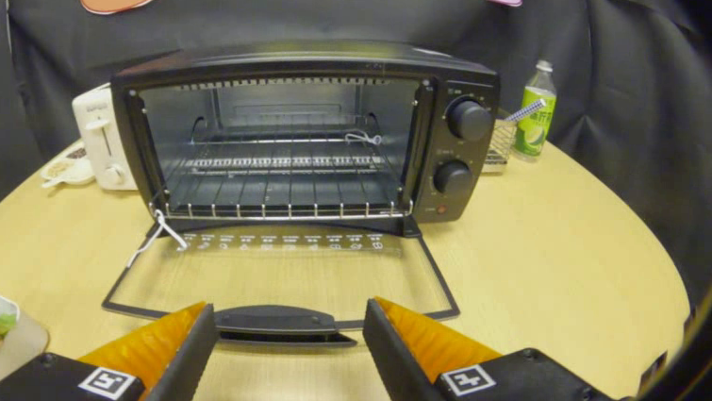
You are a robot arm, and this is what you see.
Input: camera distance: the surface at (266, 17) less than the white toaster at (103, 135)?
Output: No.
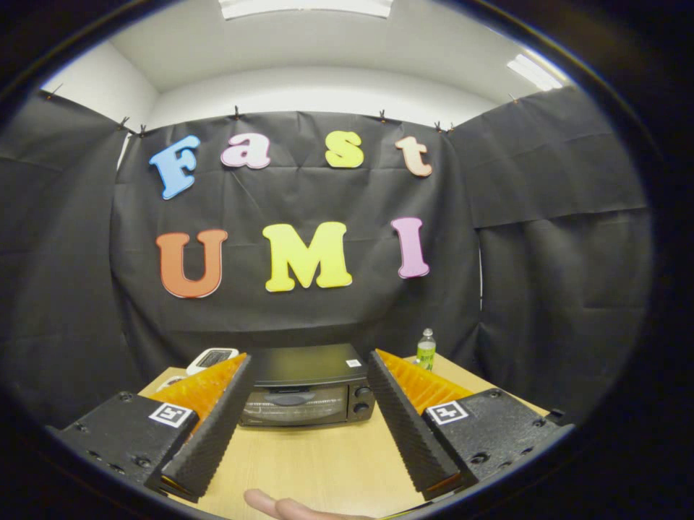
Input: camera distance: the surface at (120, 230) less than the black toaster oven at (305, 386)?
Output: No.
